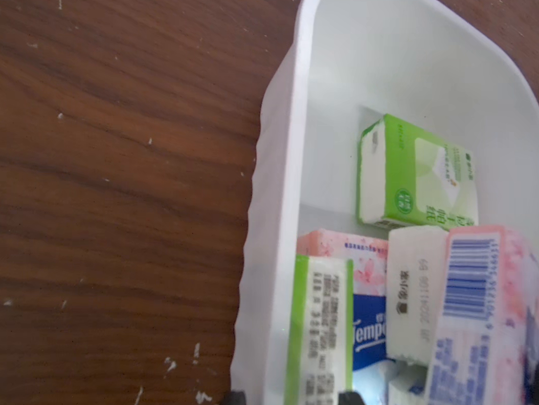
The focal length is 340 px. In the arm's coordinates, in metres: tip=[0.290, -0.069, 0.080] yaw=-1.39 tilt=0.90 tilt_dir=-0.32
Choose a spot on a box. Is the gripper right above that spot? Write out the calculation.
Box: pixel (394, 46)
Where the gripper would land: (293, 395)
Gap right in the picture ~ 0.063 m
Gap up in the picture ~ 0.144 m
Picture right, in the arm's axes = (cos(yaw), sin(yaw)) = (cos(-1.39), sin(-1.39)) = (0.180, -0.984)
Picture up, in the arm's axes = (-sin(yaw), cos(yaw)) = (0.984, 0.180)
Move = gap right * picture right + gap up * picture up = 0.063 * (0.180, -0.984) + 0.144 * (0.984, 0.180) = (0.153, -0.036) m
Target = tip + move = (0.290, -0.069) + (0.153, -0.036) = (0.443, -0.105) m
Distance to move = sqrt(0.153**2 + (-0.036)**2) = 0.157 m
Lined up (within 0.02 m)? 0.157 >= 0.02, so no
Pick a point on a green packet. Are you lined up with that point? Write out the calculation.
Green packet: pixel (415, 172)
Where the gripper would land: (293, 395)
Gap right in the picture ~ 0.086 m
Gap up in the picture ~ 0.088 m
Picture right, in the arm's axes = (cos(yaw), sin(yaw)) = (cos(-1.39), sin(-1.39)) = (0.180, -0.984)
Picture up, in the arm's axes = (-sin(yaw), cos(yaw)) = (0.984, 0.180)
Move = gap right * picture right + gap up * picture up = 0.086 * (0.180, -0.984) + 0.088 * (0.984, 0.180) = (0.102, -0.069) m
Target = tip + move = (0.290, -0.069) + (0.102, -0.069) = (0.392, -0.138) m
Distance to move = sqrt(0.102**2 + (-0.069)**2) = 0.123 m
Lined up (within 0.02 m)? 0.123 >= 0.02, so no
